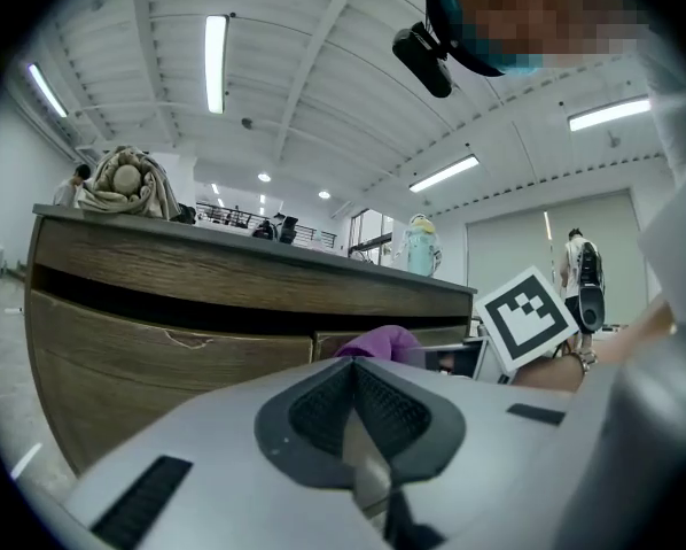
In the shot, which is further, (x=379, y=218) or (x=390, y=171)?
(x=379, y=218)

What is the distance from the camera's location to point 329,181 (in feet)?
10.128

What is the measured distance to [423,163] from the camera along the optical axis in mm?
2316

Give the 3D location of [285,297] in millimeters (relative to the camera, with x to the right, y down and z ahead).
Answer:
(-59, 23, 170)

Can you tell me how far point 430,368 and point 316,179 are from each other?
3425 mm

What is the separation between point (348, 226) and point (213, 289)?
17.665ft

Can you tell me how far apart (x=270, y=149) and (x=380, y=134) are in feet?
5.883

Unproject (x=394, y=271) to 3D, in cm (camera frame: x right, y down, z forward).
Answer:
(7.0, -0.5, 23.3)

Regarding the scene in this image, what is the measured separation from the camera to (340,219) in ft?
16.882

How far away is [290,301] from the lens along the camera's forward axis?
0.173 meters

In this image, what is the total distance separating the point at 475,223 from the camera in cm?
321.7

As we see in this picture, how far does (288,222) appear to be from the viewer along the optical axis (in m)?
0.528

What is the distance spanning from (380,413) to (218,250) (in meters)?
0.178

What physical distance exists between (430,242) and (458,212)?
13.475 ft

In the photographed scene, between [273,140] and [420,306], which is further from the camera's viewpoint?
[273,140]

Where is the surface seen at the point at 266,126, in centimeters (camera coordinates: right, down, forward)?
(-111.0, -213.1, 194.4)

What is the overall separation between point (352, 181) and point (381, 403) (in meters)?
3.698

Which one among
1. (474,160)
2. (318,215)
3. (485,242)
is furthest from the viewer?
(318,215)

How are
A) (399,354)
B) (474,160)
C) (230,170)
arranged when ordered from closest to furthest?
1. (399,354)
2. (474,160)
3. (230,170)

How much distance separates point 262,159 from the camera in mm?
2510

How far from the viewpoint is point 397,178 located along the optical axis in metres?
2.617

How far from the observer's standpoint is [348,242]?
5.457 meters

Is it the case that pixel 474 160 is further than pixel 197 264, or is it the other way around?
pixel 474 160
